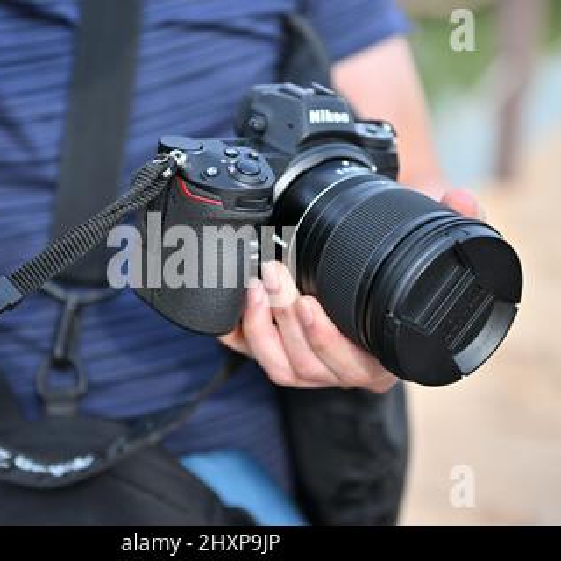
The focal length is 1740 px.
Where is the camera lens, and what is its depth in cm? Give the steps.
Pixel: (400, 270)
Endpoints: (286, 186), (498, 344)
Span in pixels = √((498 - 286)² + (344 - 186)²) = 264 px
Physical span ≈ 12.8 cm
Depth = focal length · physical span / span in pixels = 1740 · 12.8 / 264 = 84.4 cm
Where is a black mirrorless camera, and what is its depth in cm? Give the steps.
Pixel: (333, 235)
Endpoints: (162, 151), (512, 319)
Span in pixels = √((512 - 162)² + (319 - 151)²) = 388 px
Physical span ≈ 19.1 cm
Depth = focal length · physical span / span in pixels = 1740 · 19.1 / 388 = 85.7 cm
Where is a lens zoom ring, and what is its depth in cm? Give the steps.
Pixel: (362, 248)
Endpoints: (325, 307), (398, 190)
Span in pixels = √((398 - 325)² + (307 - 190)²) = 138 px
Physical span ≈ 6.8 cm
Depth = focal length · physical span / span in pixels = 1740 · 6.8 / 138 = 85.7 cm
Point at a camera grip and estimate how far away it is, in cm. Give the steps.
Pixel: (197, 258)
Endpoints: (186, 181), (207, 333)
Span in pixels = √((207 - 186)² + (333 - 181)²) = 153 px
Physical span ≈ 7.7 cm
Depth = focal length · physical span / span in pixels = 1740 · 7.7 / 153 = 87.6 cm
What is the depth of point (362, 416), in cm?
99.1
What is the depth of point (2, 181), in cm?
94.5
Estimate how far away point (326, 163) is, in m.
0.91
